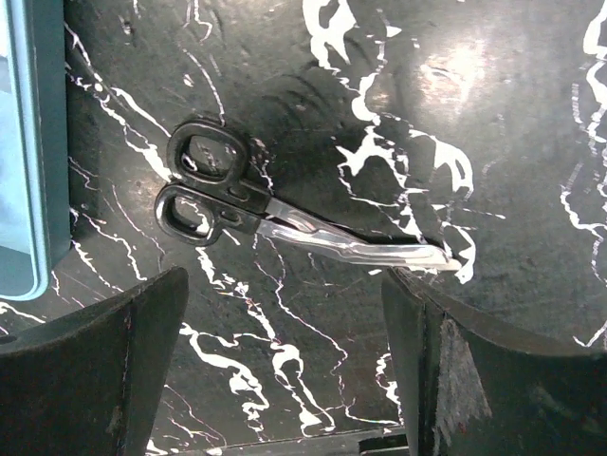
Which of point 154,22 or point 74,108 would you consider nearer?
point 154,22

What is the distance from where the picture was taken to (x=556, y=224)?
166mm

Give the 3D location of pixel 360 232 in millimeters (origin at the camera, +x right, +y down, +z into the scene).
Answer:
(27, 0, 177)

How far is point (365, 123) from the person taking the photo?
0.482 ft

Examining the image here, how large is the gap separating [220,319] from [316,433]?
0.452 ft

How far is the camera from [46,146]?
14.1 cm

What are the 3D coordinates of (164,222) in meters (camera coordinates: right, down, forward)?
(-0.067, -0.004, 0.178)

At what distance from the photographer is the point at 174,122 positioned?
0.501 feet

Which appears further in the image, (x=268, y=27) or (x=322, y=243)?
(x=322, y=243)

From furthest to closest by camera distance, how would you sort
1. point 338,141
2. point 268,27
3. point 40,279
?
1. point 40,279
2. point 338,141
3. point 268,27

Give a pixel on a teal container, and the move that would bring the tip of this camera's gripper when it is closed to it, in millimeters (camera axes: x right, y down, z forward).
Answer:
(28, 142), offset (-90, -48, -17)

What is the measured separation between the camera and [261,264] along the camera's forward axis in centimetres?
19.3

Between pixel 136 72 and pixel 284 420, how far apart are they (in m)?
0.250

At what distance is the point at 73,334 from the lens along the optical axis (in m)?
0.077

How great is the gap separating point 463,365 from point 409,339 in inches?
1.44

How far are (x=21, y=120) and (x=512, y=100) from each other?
175mm

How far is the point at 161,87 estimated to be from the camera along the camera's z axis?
0.145 meters

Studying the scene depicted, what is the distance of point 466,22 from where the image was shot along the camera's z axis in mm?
125
